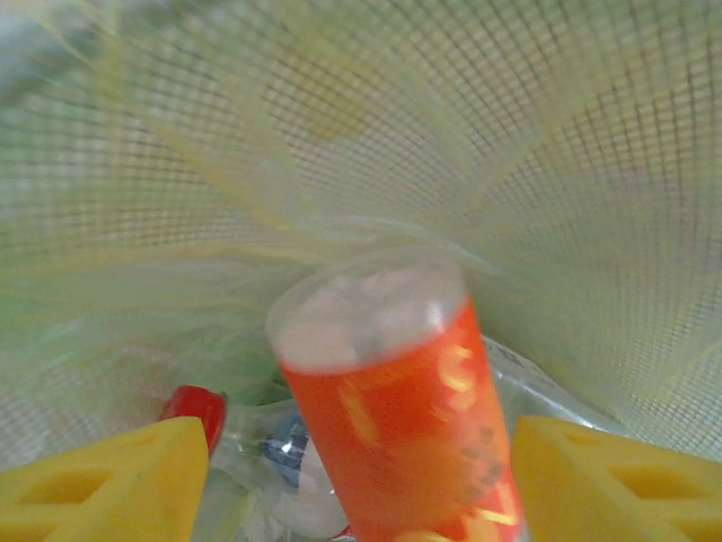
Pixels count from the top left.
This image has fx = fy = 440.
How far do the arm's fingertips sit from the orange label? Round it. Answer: 2 centimeters
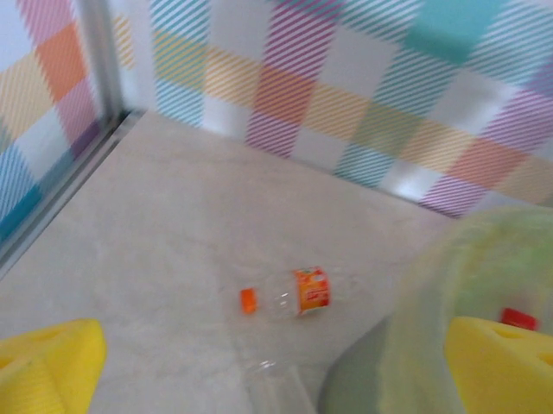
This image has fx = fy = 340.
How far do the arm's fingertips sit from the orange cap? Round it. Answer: 36 centimeters
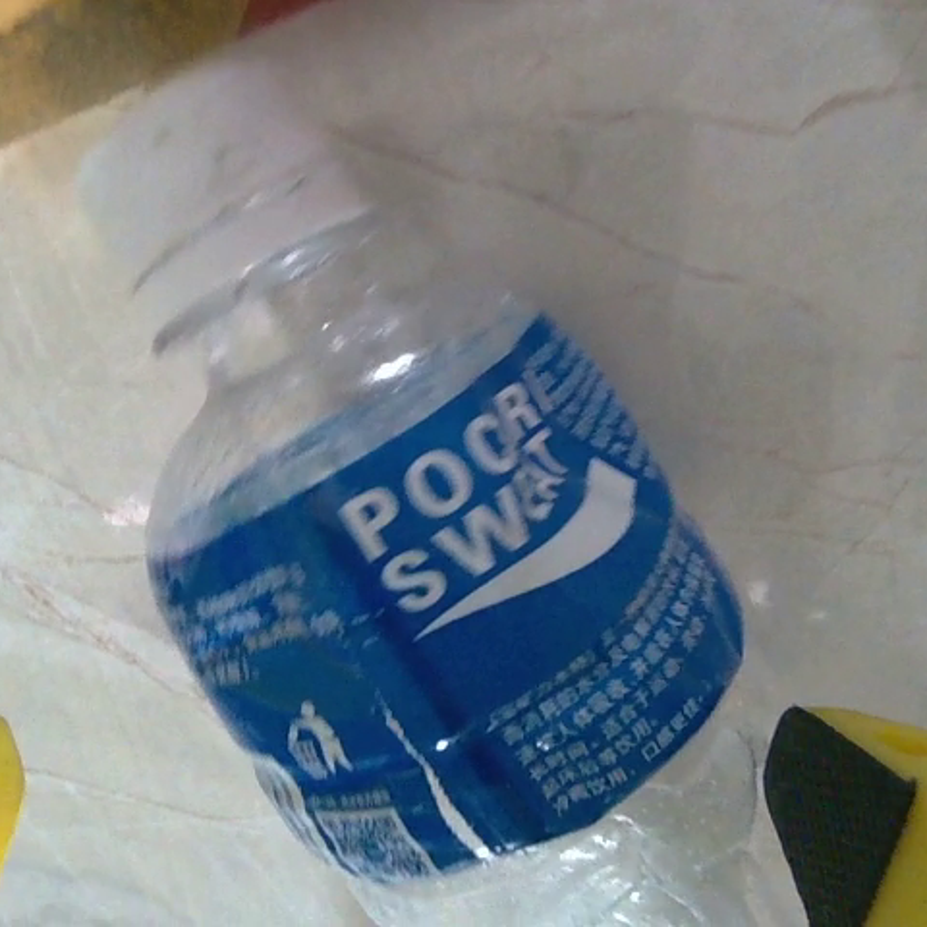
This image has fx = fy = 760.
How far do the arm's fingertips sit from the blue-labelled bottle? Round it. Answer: 3 centimeters
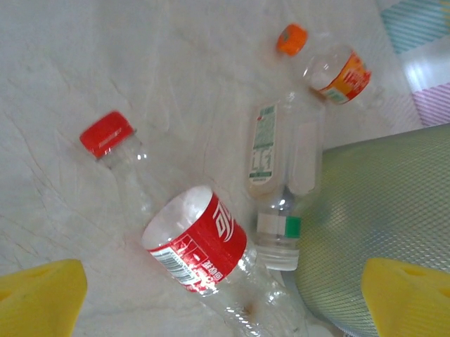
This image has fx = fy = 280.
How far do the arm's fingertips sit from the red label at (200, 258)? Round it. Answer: 9 centimeters
